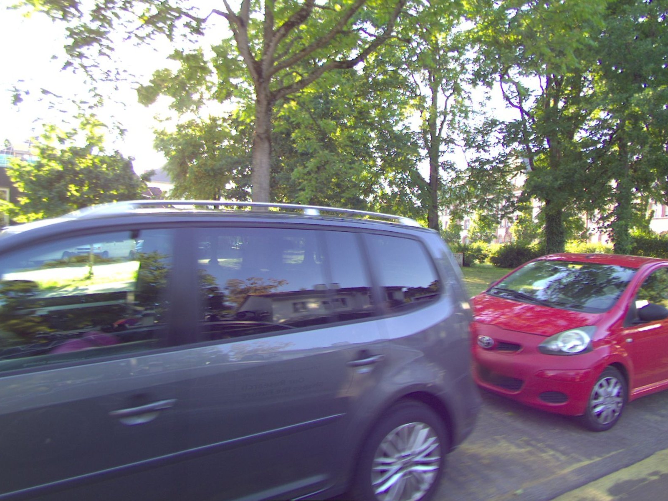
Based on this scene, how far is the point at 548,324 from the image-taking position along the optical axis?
3763 millimetres

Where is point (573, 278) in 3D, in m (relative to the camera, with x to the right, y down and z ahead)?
(3.02, 0.34, 5.37)

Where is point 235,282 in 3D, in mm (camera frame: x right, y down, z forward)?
(-743, 232, 3056)

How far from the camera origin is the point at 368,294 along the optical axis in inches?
85.4

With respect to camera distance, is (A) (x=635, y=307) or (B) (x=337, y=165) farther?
(B) (x=337, y=165)

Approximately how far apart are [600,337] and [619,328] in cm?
35

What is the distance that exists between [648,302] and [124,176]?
1587cm

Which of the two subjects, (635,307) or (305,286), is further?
(635,307)

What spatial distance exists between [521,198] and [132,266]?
15.4 m

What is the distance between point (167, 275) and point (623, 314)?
4.03 m

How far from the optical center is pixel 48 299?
261cm

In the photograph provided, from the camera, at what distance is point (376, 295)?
2173 millimetres

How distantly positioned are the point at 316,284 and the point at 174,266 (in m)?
0.74

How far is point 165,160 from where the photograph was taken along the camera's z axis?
23.5 m

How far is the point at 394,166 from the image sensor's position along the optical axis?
842 inches

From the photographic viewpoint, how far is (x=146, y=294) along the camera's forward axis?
2.69 m

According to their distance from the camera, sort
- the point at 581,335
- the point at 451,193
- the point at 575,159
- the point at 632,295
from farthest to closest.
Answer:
1. the point at 451,193
2. the point at 575,159
3. the point at 632,295
4. the point at 581,335

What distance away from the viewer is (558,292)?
5461 millimetres

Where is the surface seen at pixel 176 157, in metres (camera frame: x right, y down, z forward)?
(-9.30, -5.28, 23.79)

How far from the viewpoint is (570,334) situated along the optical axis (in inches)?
146

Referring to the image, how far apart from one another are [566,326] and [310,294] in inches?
105

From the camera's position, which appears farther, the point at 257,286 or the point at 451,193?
the point at 451,193

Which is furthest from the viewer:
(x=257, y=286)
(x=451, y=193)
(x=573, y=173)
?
(x=451, y=193)
